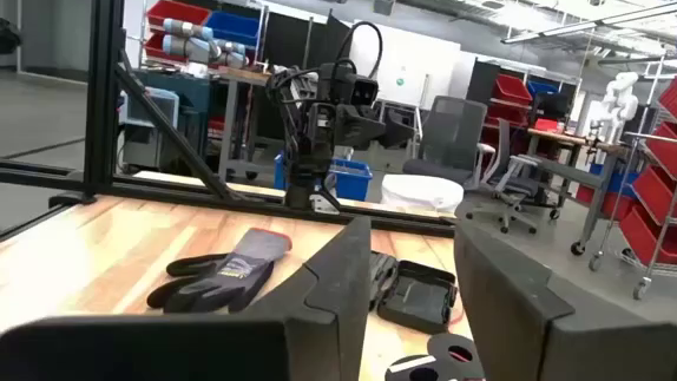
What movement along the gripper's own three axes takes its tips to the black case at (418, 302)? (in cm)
right 4.2 centimeters, down 29.8 centimeters, forward 33.2 centimeters

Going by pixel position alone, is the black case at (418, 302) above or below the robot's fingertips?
below

